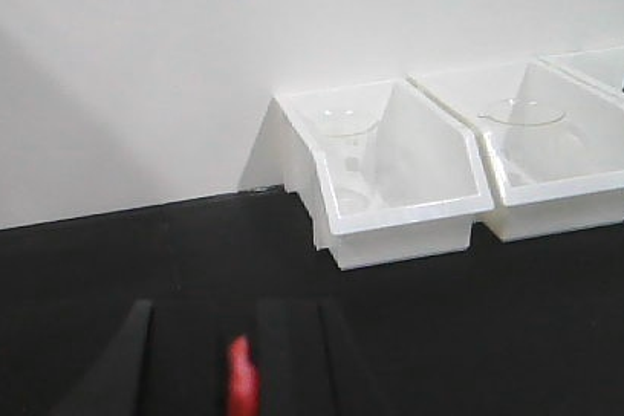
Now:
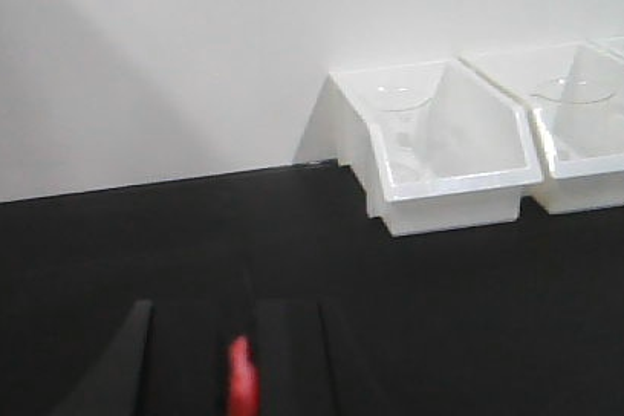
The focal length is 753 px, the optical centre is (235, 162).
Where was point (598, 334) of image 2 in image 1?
[557, 375]
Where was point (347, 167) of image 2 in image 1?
[294, 194]
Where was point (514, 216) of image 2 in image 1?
[466, 245]
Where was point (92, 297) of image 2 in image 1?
[17, 349]
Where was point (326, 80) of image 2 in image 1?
[271, 103]
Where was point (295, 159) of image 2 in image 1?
[240, 186]
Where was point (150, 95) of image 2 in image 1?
[83, 123]
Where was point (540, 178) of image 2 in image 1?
[491, 205]
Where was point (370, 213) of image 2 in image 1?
[318, 244]
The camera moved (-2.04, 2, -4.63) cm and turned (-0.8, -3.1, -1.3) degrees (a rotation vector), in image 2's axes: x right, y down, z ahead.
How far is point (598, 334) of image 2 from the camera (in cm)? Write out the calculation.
Same point in image 1: (557, 375)
Lens distortion: small
With the camera's turn undone = (557, 375) rotated by (0.8, 3.1, 1.3) degrees = (600, 377)
Disparity in y = 377 - 334 = 43 px
Pixels from centre = 377 - 162 = 215 px
Depth = (focal length * move down - pixels from centre * move ahead) / disparity = (753 * 2 - 215 * (-4.63)) / 43 = (1506 - (-995.45)) / 43 = 2501.45 / 43 = 58.2 cm
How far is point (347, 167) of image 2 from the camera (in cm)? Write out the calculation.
Same point in image 1: (294, 194)
Lens distortion: small
With the camera's turn undone = (294, 194) rotated by (0.8, 3.1, 1.3) degrees = (335, 185)
Disparity in y = 185 - 167 = 18 px
Pixels from centre = 185 - 162 = 23 px
Depth = (focal length * move down - pixels from centre * move ahead) / disparity = (753 * 2 - 23 * (-4.63)) / 18 = (1506 - (-106.49)) / 18 = 1612.49 / 18 = 89.6 cm
